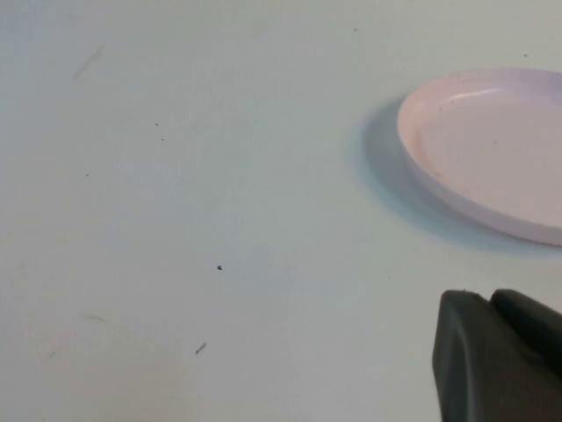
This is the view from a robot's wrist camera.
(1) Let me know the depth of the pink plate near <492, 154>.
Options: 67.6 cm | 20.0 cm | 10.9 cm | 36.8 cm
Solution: 36.8 cm
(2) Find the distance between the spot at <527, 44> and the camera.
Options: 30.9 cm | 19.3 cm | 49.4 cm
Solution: 49.4 cm
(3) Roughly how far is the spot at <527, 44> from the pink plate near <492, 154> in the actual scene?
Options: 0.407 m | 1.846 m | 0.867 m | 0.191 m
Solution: 0.191 m
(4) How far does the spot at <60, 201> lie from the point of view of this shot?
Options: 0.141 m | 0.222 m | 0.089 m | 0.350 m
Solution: 0.350 m
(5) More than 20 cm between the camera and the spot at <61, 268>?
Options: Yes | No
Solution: Yes
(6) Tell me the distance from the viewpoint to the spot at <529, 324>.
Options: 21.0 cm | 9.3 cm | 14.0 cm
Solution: 9.3 cm
